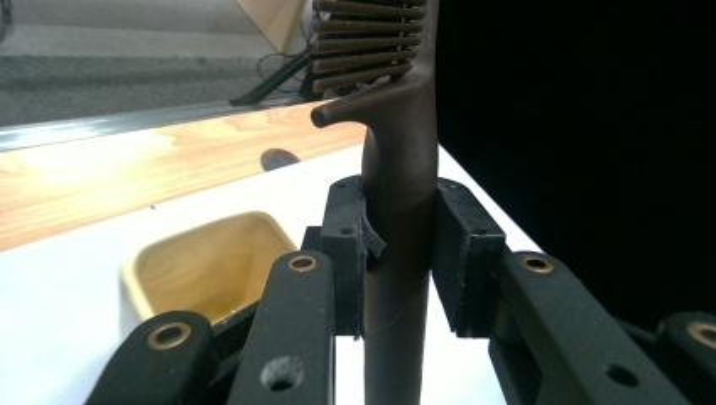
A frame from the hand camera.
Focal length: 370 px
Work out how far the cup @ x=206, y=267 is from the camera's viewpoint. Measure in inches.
8.5 in
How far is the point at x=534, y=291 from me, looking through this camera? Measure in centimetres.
6.5 cm
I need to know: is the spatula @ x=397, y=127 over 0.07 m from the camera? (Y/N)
Y
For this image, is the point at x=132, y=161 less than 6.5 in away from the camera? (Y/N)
N
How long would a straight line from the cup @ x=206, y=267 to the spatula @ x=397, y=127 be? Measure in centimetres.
17.1 cm
